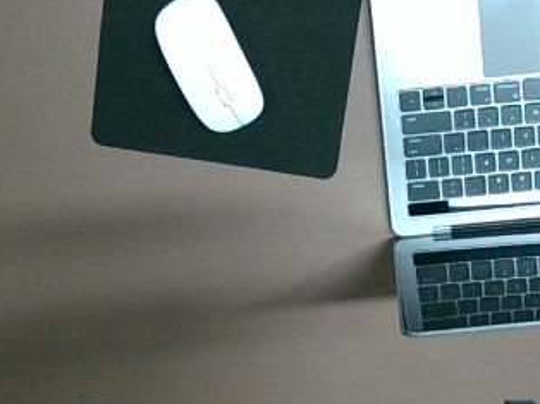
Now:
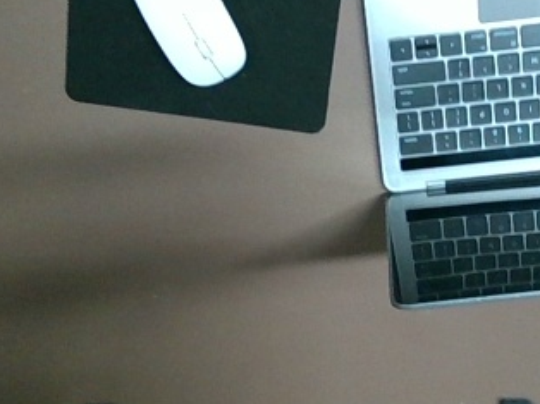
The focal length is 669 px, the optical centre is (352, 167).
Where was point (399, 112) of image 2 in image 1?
[408, 160]
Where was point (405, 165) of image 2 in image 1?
[412, 211]
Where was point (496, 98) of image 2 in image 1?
[499, 148]
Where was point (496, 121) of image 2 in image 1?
[499, 169]
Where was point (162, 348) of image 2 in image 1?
[172, 388]
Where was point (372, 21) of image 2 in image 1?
[383, 74]
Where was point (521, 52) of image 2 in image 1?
[523, 104]
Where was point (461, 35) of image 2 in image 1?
[467, 87]
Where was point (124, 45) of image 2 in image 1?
[149, 93]
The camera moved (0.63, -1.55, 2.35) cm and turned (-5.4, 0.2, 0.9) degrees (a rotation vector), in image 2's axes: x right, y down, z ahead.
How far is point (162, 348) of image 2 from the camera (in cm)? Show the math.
Match in image 1: (172, 388)
Lens distortion: small
Corrected for the turn = (172, 388) rotated by (5.4, -0.2, -0.9) degrees = (177, 323)
Disparity in y = 323 - 348 = -25 px
Pixels from centre = 323 - 167 = 156 px
Depth = (focal length * move down - pixels from centre * move ahead) / disparity = (669 * (-1.55) - 156 * 2.35) / (-25) = (-1036.95 - 366.6) / (-25) = -1403.55 / (-25) = 56.1 cm
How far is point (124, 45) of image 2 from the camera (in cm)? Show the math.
Match in image 1: (149, 93)
Lens distortion: small
Corrected for the turn = (149, 93) rotated by (5.4, -0.2, -0.9) degrees = (142, 31)
Disparity in x = 142 - 124 = 18 px
Pixels from centre = 142 - 352 = -210 px
Depth = (focal length * move right - pixels from centre * move ahead) / disparity = (669 * 0.63 - (-210) * 2.35) / 18 = (421.47 - (-493.5)) / 18 = 914.97 / 18 = 50.8 cm
